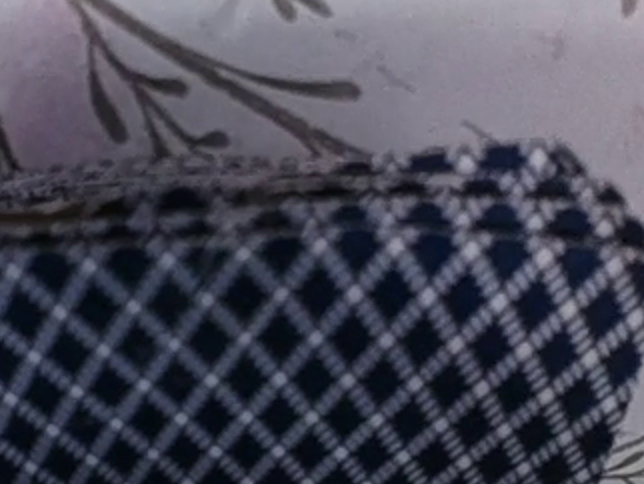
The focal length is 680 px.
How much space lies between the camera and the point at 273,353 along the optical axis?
39 millimetres

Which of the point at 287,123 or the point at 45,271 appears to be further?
the point at 287,123

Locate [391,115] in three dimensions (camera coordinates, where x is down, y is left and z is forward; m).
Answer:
(-0.011, -0.006, 0.056)

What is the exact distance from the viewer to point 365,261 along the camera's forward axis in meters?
0.038

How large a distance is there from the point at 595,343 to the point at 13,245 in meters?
0.035

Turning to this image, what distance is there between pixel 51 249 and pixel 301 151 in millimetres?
27

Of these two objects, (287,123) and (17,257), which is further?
(287,123)

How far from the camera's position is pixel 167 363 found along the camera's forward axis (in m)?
0.038

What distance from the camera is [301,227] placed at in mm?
37

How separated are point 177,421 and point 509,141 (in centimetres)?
3.7

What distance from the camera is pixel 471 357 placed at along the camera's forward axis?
0.132 ft

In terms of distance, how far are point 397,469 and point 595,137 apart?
0.035 metres

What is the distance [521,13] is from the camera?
53 mm

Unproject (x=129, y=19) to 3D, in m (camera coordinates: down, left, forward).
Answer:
(-0.018, 0.015, 0.050)

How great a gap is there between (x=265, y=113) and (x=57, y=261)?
0.083 ft

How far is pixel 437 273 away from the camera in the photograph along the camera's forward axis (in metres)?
0.038

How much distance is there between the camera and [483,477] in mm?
44

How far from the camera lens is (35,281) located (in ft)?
0.114

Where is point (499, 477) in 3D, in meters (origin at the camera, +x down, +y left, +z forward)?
(0.016, -0.013, 0.044)
